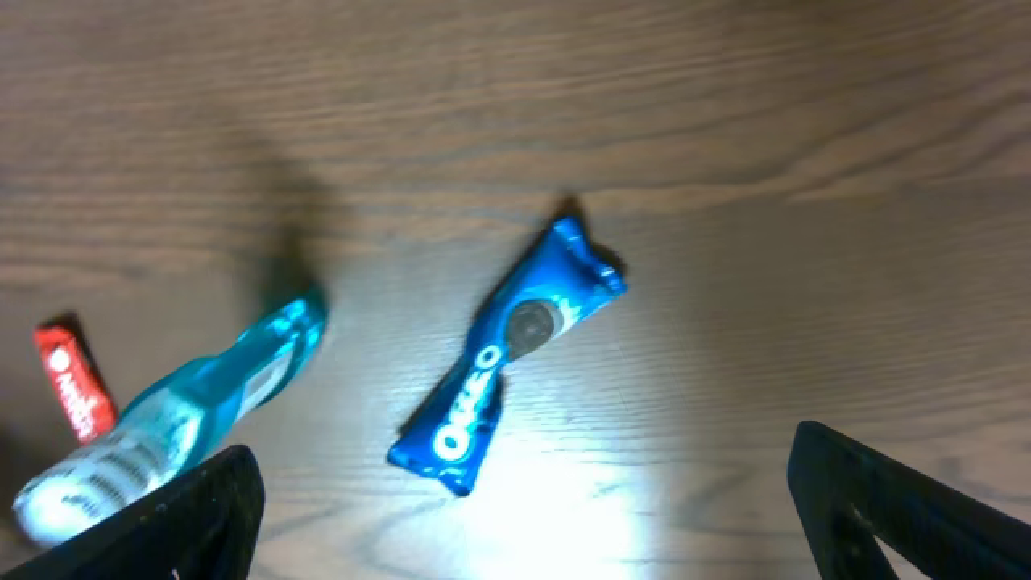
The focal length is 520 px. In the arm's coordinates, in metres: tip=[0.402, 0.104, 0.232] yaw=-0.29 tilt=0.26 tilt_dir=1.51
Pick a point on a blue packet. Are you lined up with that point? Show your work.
Blue packet: at (564, 282)
Spot straight below the gripper: (534, 286)
Error right in the picture: about 0.017 m
Error up in the picture: about 0.002 m
Picture right, in the arm's axes = (cos(yaw), sin(yaw)) = (cos(-0.29), sin(-0.29)) = (0.958, -0.286)
Picture up, in the arm's axes = (-sin(yaw), cos(yaw)) = (0.286, 0.958)
Move = error right * picture right + error up * picture up = 0.017 * (0.958, -0.286) + 0.002 * (0.286, 0.958) = (0.017, -0.003) m
Target = tip + move = (0.402, 0.104) + (0.017, -0.003) = (0.419, 0.101) m
Distance to move = sqrt(0.017^2 + (-0.003)^2) = 0.017 m
Lined up (within 0.02 m)? 0.017 < 0.02, so yes
